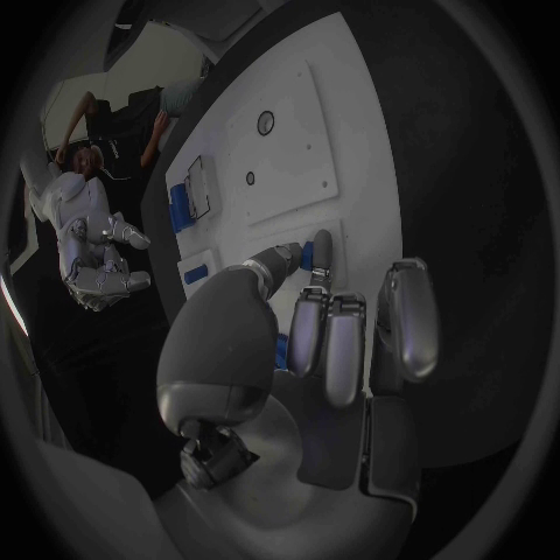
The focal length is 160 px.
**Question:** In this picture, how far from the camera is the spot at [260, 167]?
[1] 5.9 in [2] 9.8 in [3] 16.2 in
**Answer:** [1]

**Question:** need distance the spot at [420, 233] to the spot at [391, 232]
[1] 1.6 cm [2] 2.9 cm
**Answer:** [2]

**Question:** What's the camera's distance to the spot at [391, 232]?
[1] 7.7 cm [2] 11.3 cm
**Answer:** [2]

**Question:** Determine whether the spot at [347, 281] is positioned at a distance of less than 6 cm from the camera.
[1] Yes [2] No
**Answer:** [2]

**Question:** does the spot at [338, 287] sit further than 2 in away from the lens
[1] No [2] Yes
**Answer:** [2]

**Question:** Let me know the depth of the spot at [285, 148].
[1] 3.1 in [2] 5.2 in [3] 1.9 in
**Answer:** [2]

